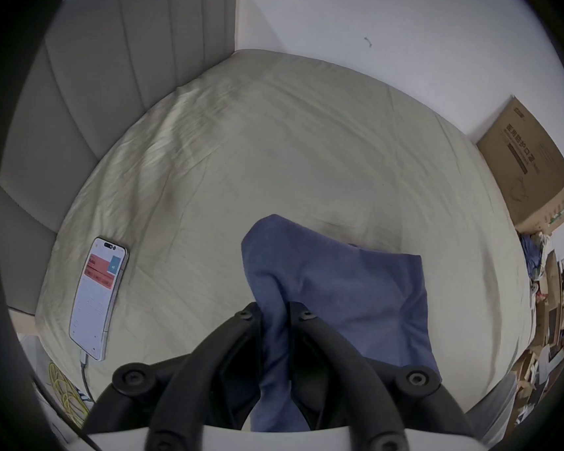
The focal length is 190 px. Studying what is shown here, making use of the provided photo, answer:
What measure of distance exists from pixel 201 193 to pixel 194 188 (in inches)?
0.50

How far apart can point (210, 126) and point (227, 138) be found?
0.054 meters

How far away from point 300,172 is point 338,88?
1.374 feet

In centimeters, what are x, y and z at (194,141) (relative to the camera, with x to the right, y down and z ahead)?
(-14.6, -14.1, 26.9)

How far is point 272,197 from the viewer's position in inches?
9.45

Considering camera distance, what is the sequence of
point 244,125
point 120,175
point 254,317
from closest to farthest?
point 254,317
point 120,175
point 244,125

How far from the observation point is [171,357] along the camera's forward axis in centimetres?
13.9

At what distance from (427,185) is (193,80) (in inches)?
26.50

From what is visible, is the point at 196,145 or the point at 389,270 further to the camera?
the point at 196,145

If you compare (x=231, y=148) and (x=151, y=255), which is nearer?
(x=151, y=255)

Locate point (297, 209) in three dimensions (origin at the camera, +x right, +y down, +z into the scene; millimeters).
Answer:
(20, -20, 237)

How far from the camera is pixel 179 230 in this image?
0.667 ft

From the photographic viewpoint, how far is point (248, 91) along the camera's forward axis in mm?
367

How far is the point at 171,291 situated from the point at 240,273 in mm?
82

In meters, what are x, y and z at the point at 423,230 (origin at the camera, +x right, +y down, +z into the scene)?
(0.240, 0.009, 0.258)

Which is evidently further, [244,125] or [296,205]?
[244,125]

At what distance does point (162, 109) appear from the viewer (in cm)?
30.5

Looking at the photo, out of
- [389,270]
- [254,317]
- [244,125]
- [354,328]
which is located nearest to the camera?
[254,317]

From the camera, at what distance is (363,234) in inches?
9.26

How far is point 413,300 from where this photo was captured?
0.191m

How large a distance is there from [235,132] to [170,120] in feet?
0.483

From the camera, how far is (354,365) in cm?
5.1

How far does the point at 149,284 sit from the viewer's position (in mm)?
169
